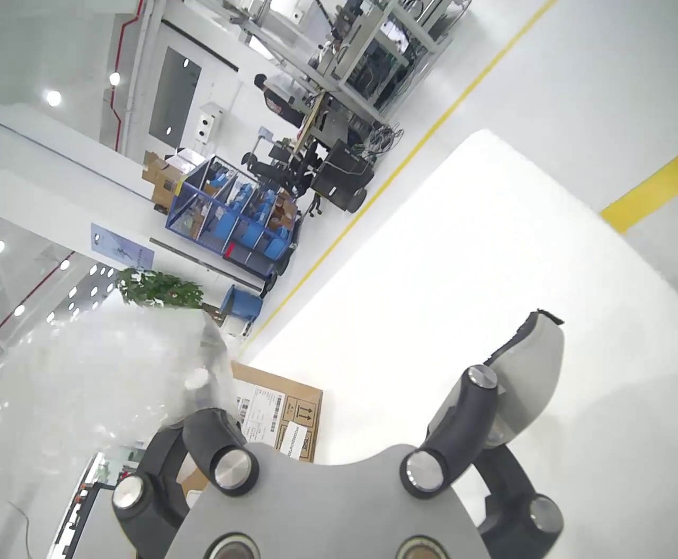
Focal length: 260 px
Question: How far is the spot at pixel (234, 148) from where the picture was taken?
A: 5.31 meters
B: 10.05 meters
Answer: A

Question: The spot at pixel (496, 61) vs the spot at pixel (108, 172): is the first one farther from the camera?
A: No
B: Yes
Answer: A

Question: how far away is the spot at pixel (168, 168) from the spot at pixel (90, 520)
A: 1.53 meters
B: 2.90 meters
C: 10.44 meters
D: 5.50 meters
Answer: B

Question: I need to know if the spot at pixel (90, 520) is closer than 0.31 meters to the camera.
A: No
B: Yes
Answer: A

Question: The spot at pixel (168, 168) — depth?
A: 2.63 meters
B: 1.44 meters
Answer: A

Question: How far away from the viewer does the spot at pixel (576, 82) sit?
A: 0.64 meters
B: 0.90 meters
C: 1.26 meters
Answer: B

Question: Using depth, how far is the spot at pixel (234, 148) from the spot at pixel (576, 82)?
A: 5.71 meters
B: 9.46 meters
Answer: A

